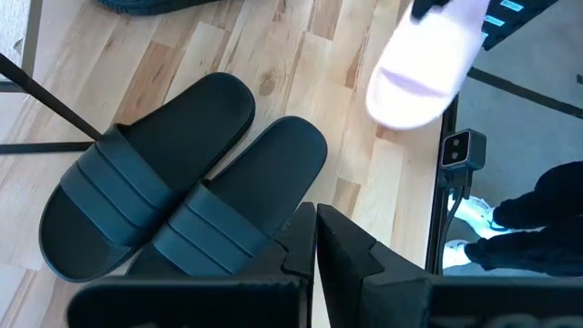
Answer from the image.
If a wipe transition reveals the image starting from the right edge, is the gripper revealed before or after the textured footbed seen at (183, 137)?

before

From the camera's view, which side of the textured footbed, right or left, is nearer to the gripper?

right

